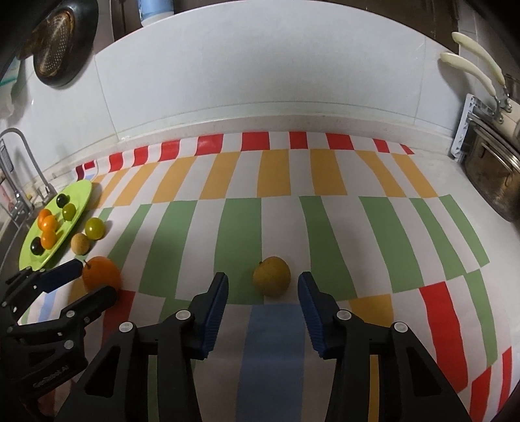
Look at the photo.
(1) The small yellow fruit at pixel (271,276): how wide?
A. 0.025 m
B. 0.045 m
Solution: A
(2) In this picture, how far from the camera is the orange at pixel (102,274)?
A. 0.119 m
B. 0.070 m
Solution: A
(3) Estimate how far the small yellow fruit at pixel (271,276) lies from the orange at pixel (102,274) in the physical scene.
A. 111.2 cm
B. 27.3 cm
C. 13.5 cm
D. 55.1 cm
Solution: C
